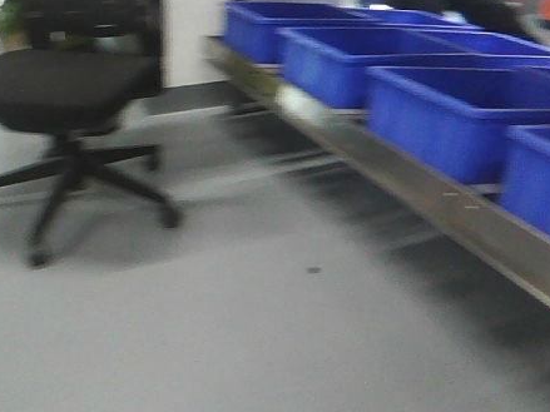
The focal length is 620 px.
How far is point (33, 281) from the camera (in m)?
1.627
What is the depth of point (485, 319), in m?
1.422
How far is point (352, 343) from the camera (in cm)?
138.0
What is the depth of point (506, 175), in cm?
128.9
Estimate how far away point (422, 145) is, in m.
1.409
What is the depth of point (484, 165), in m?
1.250
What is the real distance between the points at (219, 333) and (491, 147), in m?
0.710
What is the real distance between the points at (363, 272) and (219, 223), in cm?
46.7
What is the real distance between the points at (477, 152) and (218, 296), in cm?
70.1
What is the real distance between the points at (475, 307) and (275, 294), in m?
0.470
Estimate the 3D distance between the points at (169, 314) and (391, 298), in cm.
54.6
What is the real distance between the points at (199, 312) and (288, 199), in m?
0.610
